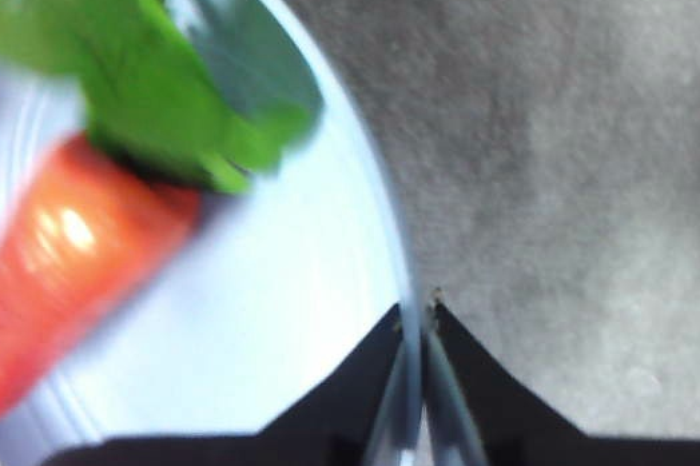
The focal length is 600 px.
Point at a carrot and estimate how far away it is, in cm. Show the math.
Pixel: (72, 258)
Edge pixels: (7, 224), (100, 317)
Size in the image = sqrt((100 - 7)**2 + (317 - 224)**2) = 132 px
Real size ~ 3.8 cm
Depth = focal length * real size / size in the image = 600 * 3.8 / 132 = 17.3 cm
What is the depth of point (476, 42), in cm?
19.7
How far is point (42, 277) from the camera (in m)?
0.17
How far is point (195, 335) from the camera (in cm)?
18.6
